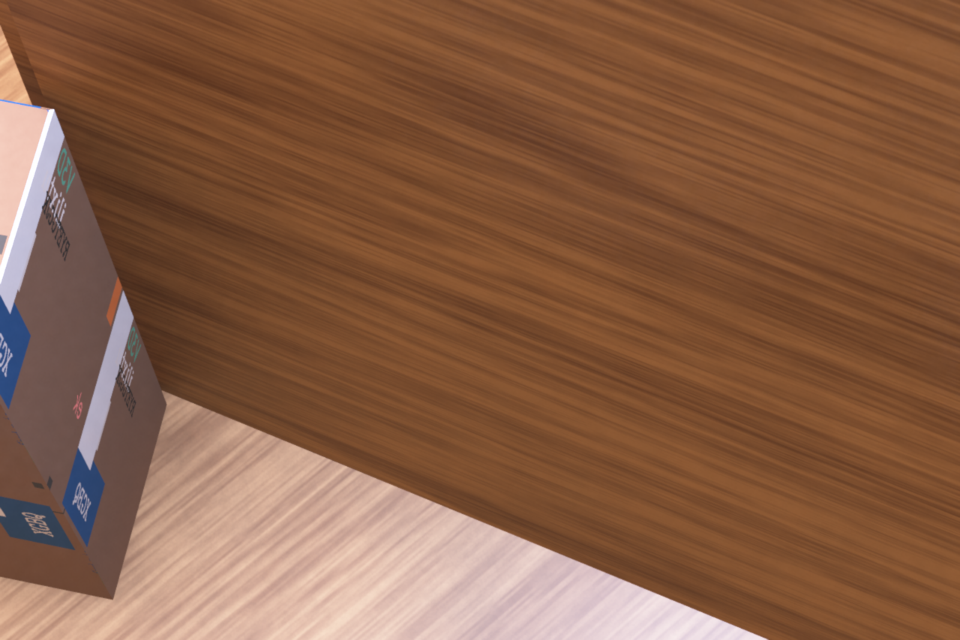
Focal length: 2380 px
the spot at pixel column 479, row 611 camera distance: 72.7 centimeters
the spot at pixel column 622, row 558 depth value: 71.0 centimeters
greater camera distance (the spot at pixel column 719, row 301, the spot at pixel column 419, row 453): the spot at pixel column 419, row 453
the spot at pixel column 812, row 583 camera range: 65.6 centimeters
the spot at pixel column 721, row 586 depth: 69.4 centimeters
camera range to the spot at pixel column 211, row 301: 65.3 centimeters
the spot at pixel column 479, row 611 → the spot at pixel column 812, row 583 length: 11.7 centimeters
